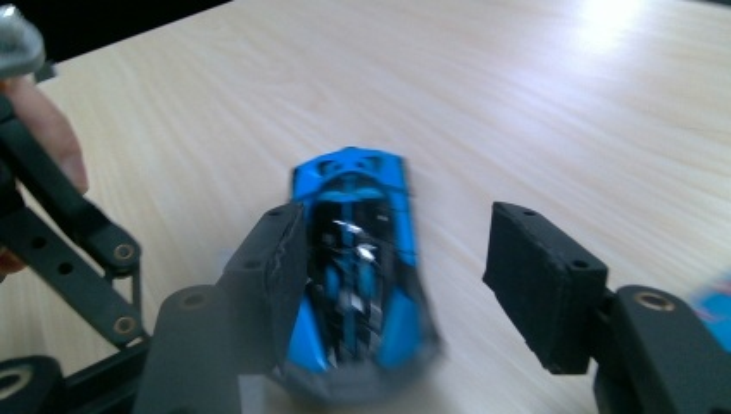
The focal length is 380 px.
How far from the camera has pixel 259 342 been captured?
6.5 cm

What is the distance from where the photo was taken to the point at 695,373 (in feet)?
0.156

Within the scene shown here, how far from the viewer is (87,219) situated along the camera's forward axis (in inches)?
4.53

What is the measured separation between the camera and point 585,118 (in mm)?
257

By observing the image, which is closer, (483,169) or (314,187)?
(314,187)

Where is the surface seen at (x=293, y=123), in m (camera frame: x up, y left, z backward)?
(0.064, 0.055, -0.289)

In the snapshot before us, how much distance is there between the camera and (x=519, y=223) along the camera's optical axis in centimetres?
8.1

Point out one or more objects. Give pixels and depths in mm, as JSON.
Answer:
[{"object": "car", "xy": [359, 259], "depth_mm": 160}]

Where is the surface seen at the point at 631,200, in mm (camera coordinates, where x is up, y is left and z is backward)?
(3, -148, -207)

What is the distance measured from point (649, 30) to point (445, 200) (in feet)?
0.898

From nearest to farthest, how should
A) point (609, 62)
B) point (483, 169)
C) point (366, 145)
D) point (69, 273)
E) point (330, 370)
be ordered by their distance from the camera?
point (69, 273) < point (330, 370) < point (483, 169) < point (366, 145) < point (609, 62)

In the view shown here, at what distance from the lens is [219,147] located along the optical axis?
0.912 ft

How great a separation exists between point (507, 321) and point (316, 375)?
91 mm

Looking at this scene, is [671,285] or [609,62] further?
[609,62]

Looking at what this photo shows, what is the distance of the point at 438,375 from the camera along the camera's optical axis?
157mm

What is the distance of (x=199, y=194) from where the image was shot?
0.810 feet

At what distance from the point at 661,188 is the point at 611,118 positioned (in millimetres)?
67

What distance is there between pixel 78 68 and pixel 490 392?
49.2 centimetres
